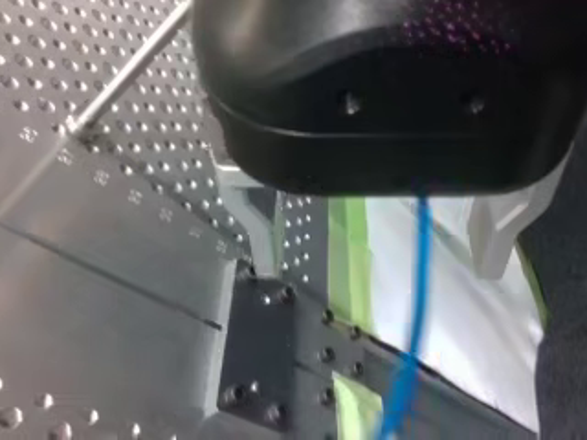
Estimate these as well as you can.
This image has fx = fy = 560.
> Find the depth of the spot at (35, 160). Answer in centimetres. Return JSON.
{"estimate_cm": 28.4}
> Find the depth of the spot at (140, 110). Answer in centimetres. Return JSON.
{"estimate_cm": 35.5}
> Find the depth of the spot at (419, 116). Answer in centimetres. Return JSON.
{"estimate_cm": 8.3}
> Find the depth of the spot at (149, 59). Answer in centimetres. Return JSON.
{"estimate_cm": 28.1}
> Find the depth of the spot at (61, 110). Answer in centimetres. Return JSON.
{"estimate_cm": 31.2}
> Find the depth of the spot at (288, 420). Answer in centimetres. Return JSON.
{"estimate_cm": 30.9}
